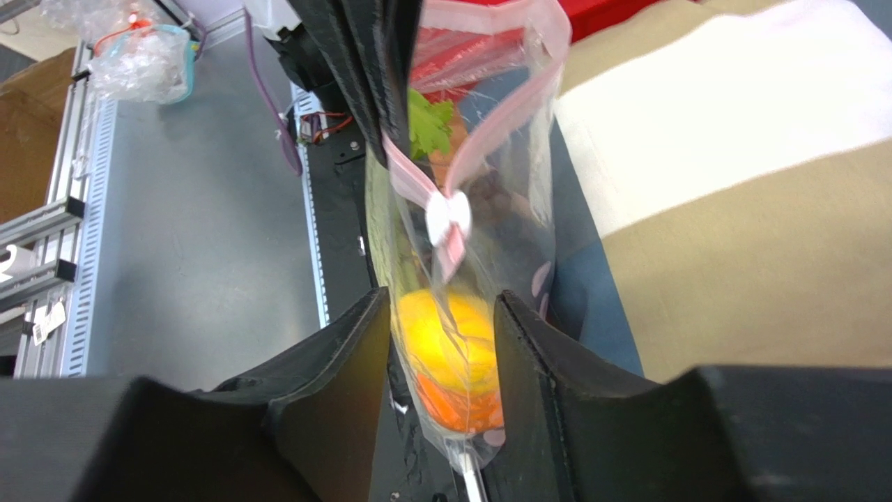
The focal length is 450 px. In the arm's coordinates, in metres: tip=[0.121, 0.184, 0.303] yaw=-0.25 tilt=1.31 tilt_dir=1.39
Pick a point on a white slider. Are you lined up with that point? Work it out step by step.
White slider: at (447, 214)
Where the gripper would land, going straight down: (525, 395)
Gap right in the picture: about 0.010 m, after correcting for the viewing angle (in raw pixels, the point is left of the landing spot)
Gap up in the picture: about 0.016 m
Picture right, in the arm's axes = (cos(yaw), sin(yaw)) = (cos(-0.25), sin(-0.25)) = (0.969, -0.247)
Picture up, in the arm's axes = (-sin(yaw), cos(yaw)) = (0.247, 0.969)
Move = gap right * picture right + gap up * picture up = 0.010 * (0.969, -0.247) + 0.016 * (0.247, 0.969) = (0.014, 0.013) m
Goal = tip + move = (0.121, 0.184) + (0.014, 0.013) = (0.135, 0.197) m
Distance to move = sqrt(0.014^2 + 0.013^2) = 0.019 m
Lined up (within 0.02 m)? 0.019 < 0.02, so yes
